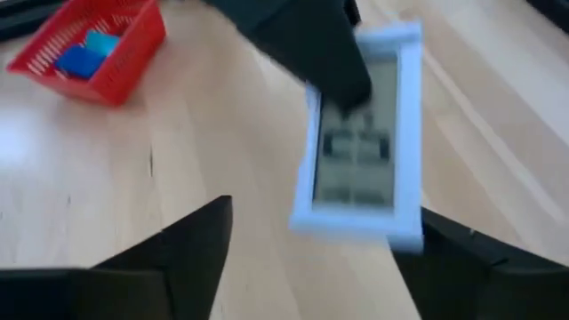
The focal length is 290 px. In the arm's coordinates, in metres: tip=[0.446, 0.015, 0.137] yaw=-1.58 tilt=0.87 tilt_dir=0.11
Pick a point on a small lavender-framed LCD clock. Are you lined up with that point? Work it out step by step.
Small lavender-framed LCD clock: at (358, 185)
Going straight down, the gripper lands at: (311, 208)
Offset right in the image ~ 0.016 m
Offset up in the image ~ -0.001 m
Image right, in the arm's axes = (cos(yaw), sin(yaw)) = (cos(-1.58), sin(-1.58)) = (-0.009, -1.000)
Image up, in the arm's axes = (-sin(yaw), cos(yaw)) = (1.000, -0.009)
Move = offset right * image right + offset up * image up = 0.016 * (-0.009, -1.000) + (-0.001) * (1.000, -0.009) = (-0.001, -0.016) m
New position = tip + move = (0.446, 0.015) + (-0.001, -0.016) = (0.445, -0.001) m
Length of the move = sqrt((-0.001)**2 + (-0.016)**2) = 0.016 m
Lined up (within 0.02 m)? 0.016 < 0.02, so yes
